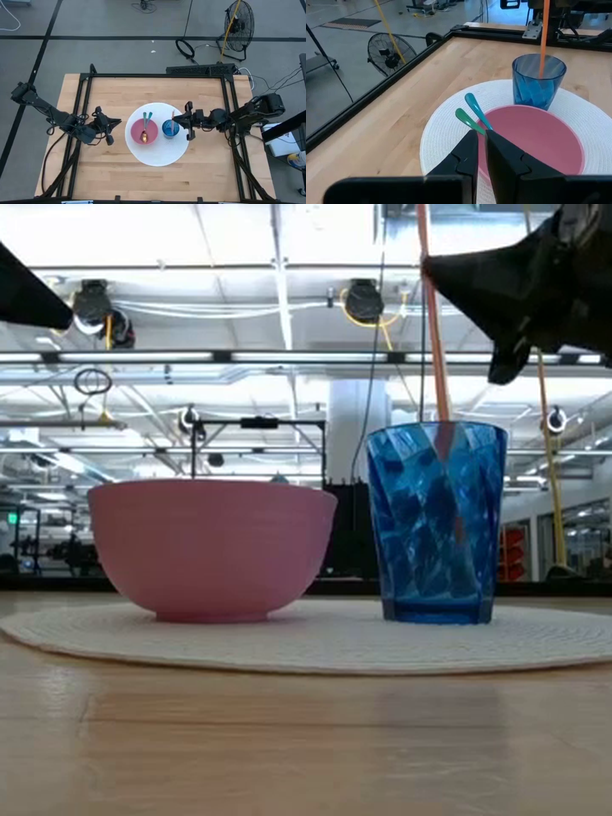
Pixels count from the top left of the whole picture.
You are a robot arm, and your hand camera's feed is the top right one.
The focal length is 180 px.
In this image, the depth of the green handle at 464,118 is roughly 27 centimeters.
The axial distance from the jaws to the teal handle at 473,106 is 17 centimeters.
